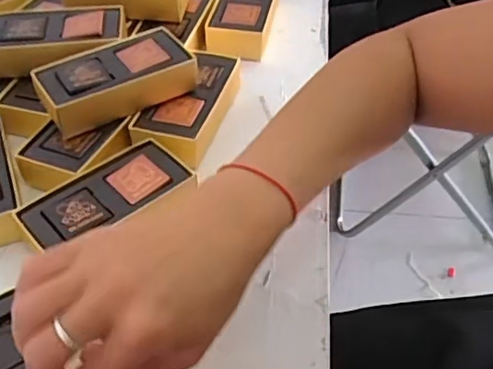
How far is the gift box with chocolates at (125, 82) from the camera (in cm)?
44.1
